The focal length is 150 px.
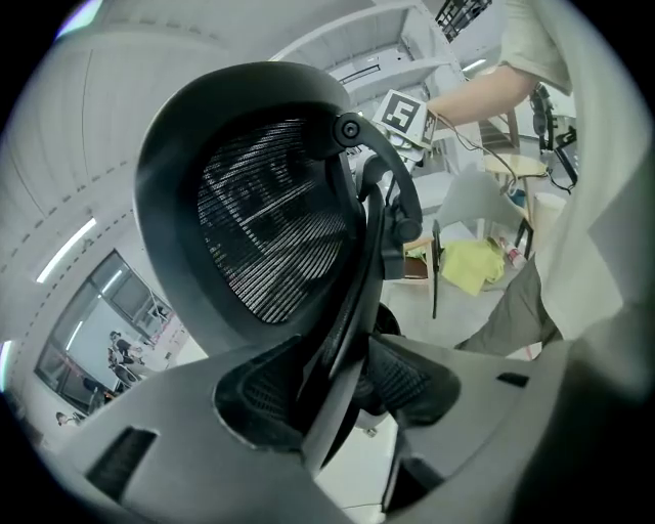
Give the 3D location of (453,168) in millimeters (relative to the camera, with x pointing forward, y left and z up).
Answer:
(1050, -1132, 844)

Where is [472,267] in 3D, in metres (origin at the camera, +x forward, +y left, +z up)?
(0.580, -0.682, -0.032)

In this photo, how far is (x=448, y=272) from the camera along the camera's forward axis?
0.651 m

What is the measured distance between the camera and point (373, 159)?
9.94 inches

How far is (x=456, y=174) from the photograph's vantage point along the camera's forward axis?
104.0cm

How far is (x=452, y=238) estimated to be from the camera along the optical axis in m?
1.112

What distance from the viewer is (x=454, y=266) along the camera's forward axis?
0.646m

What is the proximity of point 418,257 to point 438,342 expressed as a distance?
0.599 meters

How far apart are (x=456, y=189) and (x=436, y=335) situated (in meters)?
0.934

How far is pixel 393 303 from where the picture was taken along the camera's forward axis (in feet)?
3.871

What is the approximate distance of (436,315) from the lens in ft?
3.063

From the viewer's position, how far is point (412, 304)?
3.552 ft

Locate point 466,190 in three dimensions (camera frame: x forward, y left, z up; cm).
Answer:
(67.2, -79.1, 40.6)

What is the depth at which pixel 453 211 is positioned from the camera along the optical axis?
2.410ft

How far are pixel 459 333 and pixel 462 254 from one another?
1.805 feet
